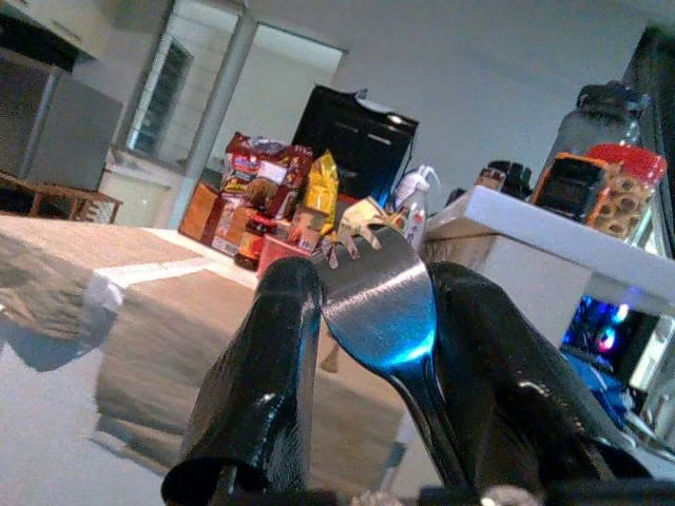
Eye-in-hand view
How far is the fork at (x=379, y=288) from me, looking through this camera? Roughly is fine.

10 cm.

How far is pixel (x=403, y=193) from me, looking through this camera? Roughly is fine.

101 cm.

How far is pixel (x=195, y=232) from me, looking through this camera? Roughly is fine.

93 cm.

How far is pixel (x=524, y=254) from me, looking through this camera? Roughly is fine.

41 cm.

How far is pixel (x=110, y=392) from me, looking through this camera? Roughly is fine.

47 cm.

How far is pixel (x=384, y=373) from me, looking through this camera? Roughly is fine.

9 cm.

